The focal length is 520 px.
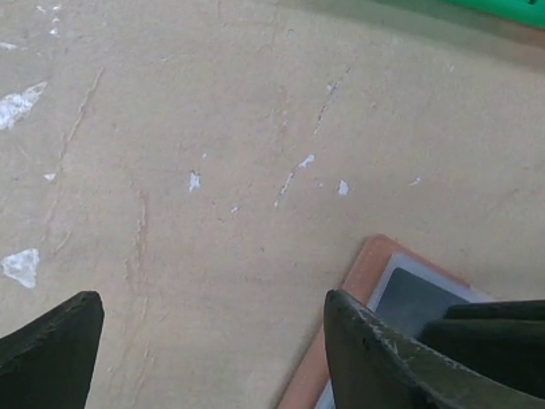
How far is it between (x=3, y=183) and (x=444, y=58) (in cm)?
21.6

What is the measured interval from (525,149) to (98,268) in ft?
0.71

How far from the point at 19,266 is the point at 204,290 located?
8.3cm

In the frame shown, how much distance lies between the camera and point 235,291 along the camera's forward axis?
9.52 inches

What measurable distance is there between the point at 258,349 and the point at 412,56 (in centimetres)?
16.0

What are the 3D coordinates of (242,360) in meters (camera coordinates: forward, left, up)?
(0.243, 0.014, -0.073)

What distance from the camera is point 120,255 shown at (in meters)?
0.23

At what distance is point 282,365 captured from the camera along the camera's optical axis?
247 millimetres

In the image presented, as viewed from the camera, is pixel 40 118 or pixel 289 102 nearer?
pixel 40 118

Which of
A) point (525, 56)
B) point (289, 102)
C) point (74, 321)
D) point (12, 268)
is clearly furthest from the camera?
point (525, 56)

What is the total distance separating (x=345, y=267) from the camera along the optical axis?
0.829 feet

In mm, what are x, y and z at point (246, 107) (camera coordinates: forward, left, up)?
(243, 12, 45)

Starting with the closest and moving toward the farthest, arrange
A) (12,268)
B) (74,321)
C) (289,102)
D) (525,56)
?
(74,321), (12,268), (289,102), (525,56)

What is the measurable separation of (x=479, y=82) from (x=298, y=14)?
3.83 inches

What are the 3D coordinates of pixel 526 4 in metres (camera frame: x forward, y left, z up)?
(0.236, -0.111, 0.088)

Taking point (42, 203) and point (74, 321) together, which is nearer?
point (74, 321)

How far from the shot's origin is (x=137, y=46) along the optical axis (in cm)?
23.3

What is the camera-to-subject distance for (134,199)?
0.763 ft

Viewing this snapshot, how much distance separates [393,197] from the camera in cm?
25.8

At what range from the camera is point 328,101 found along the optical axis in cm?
25.1

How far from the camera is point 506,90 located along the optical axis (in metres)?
0.27

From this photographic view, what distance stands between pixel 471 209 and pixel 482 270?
0.03 m
